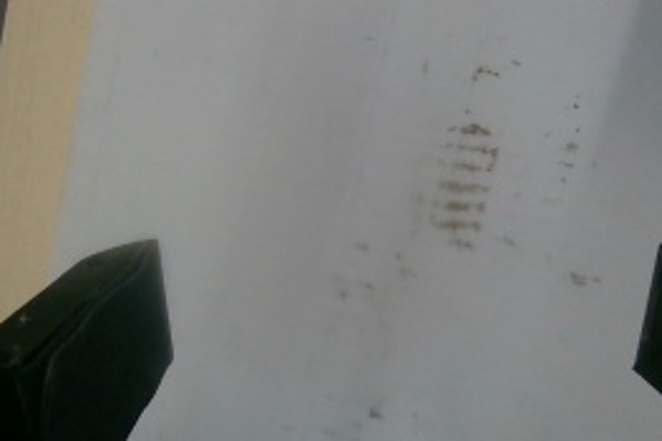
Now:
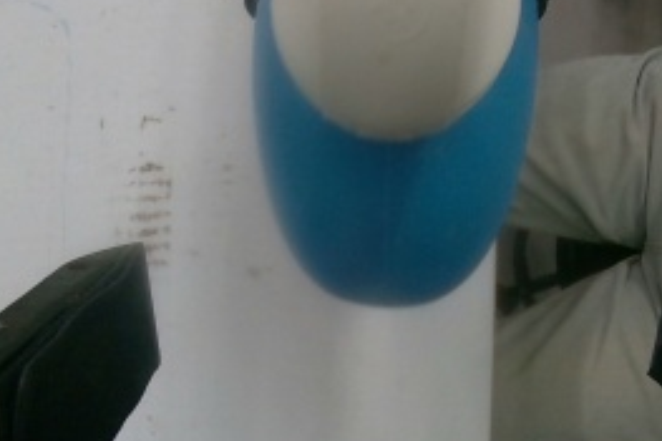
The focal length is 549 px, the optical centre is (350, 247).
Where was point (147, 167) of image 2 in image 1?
[471, 129]
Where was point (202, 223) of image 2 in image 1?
[525, 207]
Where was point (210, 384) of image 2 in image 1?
[494, 395]
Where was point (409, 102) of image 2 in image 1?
moved
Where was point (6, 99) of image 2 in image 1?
[318, 20]
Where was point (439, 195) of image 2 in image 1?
moved
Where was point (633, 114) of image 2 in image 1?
out of view
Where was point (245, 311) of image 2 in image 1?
[556, 321]
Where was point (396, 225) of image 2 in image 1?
moved
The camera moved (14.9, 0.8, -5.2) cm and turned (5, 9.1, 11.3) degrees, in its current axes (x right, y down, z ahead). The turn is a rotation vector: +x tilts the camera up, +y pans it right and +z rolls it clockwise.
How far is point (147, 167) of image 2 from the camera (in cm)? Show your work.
Same point in image 1: (471, 129)
Lens distortion: small
Corrected for the turn = (471, 129) rotated by (-5, -9.1, -11.3) degrees = (361, 168)
Shift in x = 361 - 147 = 214 px
Pixels from centre = 361 - 350 = 11 px
Depth = (focal length * move right - pixels from centre * move ahead) / shift = (549 * 14.9 - 11 * (-5.2)) / 214 = (8180.1 - (-57.2)) / 214 = 8237.3 / 214 = 38.5 cm
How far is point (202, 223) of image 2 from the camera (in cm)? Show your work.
Same point in image 1: (525, 207)
Lens distortion: small
Corrected for the turn = (525, 207) rotated by (-5, -9.1, -11.3) degrees = (427, 232)
Shift in x = 427 - 202 = 225 px
Pixels from centre = 427 - 350 = 77 px
Depth = (focal length * move right - pixels from centre * move ahead) / shift = (549 * 14.9 - 77 * (-5.2)) / 225 = (8180.1 - (-400.4)) / 225 = 8580.5 / 225 = 38.1 cm
